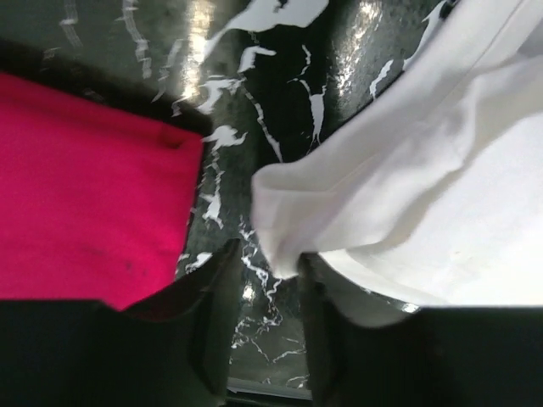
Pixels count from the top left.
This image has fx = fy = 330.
How far off is the surface at [275, 354] from whoever took this picture?
=> 10.1 inches
How far off is the surface at [299, 157] from whoever took this picture?
=> 5.6 inches
Would you say the surface at [61, 278] or the surface at [163, 68] is farther from the camera?
=> the surface at [61, 278]
Depth reading at the surface at [187, 289]?
=> 3.5 inches
How far back from the lens is the surface at [170, 303]?
=> 3.0 inches
